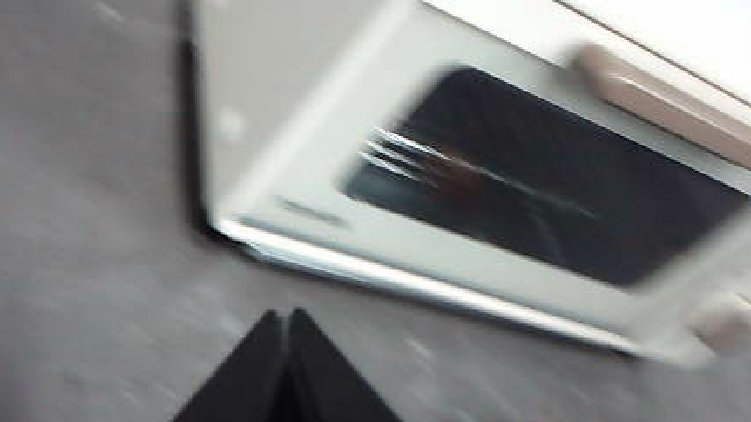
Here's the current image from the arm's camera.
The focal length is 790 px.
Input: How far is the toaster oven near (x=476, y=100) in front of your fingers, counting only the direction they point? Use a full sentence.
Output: For the fingertips to be even with the toaster oven near (x=476, y=100), the arm must advance 21.9 cm.
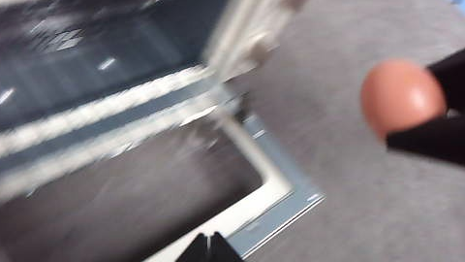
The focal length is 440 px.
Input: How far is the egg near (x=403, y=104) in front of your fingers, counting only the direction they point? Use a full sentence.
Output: For the fingertips to be even with the egg near (x=403, y=104), the arm must advance 11.0 cm.
